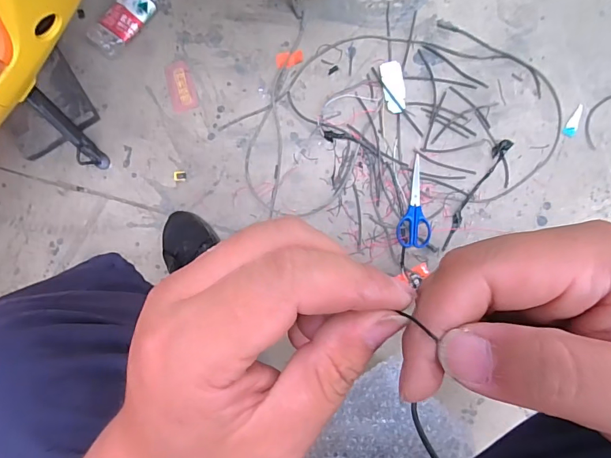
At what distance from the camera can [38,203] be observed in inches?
31.00

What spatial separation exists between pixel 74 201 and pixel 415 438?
71.8 centimetres

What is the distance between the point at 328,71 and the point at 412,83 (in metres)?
0.156

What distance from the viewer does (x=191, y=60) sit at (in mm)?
792

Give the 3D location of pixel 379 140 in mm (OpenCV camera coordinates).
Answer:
(135, -158, 758)

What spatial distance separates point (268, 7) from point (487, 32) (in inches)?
15.75

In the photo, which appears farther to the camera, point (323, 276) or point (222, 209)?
point (222, 209)

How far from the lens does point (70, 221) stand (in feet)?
2.567

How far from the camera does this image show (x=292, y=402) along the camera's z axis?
12.5 centimetres

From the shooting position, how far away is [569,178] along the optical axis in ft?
2.398

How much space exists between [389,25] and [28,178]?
28.79 inches

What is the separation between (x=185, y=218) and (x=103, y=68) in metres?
0.335

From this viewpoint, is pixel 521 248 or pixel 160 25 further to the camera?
pixel 160 25

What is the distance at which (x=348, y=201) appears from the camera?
2.482 feet

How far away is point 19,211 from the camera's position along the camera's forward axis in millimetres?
787

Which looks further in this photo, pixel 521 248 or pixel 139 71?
pixel 139 71

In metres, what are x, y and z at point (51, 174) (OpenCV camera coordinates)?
(-0.481, -0.100, 0.788)

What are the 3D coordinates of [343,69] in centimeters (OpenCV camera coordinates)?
(7.0, -28.9, 77.5)

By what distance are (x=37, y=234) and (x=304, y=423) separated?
2.739 ft

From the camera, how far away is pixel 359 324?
126mm

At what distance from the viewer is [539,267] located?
0.116 m
